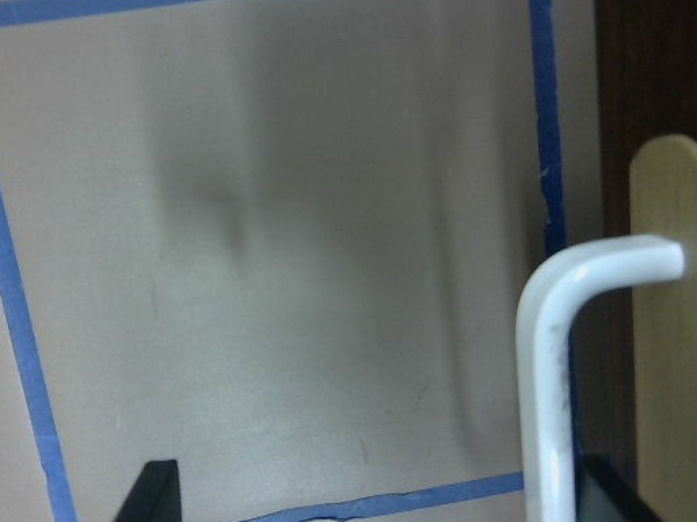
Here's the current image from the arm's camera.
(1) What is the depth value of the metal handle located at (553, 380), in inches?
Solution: 7.0
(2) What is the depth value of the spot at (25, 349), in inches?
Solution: 11.3
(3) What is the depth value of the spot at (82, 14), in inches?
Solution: 10.0
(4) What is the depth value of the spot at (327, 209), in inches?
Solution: 11.3
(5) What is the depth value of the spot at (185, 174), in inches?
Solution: 10.9
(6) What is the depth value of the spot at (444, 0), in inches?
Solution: 10.6
